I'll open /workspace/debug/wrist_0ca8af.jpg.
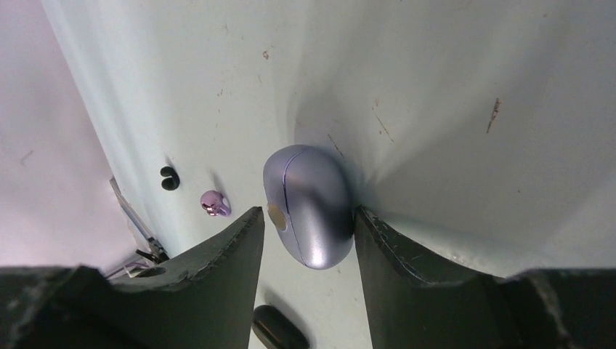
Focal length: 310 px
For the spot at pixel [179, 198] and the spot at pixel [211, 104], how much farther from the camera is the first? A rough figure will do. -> approx. 16cm
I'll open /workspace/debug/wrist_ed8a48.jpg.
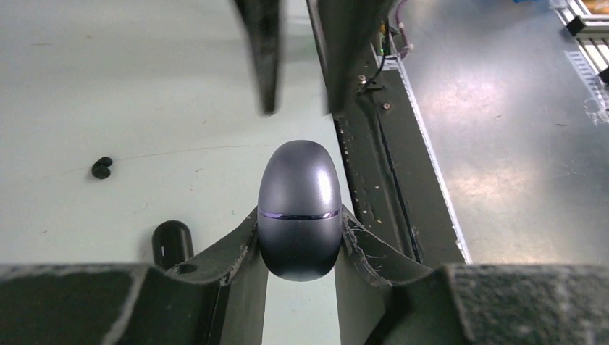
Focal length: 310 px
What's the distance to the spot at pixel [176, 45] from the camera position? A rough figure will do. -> approx. 46cm
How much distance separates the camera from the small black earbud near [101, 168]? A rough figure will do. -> approx. 36cm
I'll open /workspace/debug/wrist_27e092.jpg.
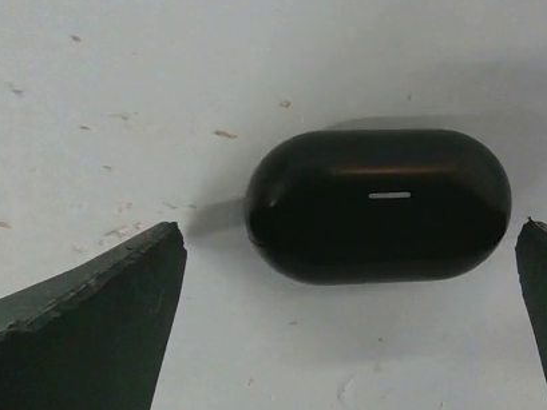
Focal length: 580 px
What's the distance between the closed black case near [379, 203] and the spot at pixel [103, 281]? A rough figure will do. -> approx. 6cm
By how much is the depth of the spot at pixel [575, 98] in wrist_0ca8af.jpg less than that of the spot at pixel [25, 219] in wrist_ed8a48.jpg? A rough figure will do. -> 26cm
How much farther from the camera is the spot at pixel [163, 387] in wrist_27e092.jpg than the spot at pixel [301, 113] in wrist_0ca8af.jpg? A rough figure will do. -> 3cm
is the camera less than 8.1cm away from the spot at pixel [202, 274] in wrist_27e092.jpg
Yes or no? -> no
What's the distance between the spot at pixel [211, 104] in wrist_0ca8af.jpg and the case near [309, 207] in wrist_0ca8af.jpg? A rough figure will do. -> approx. 12cm
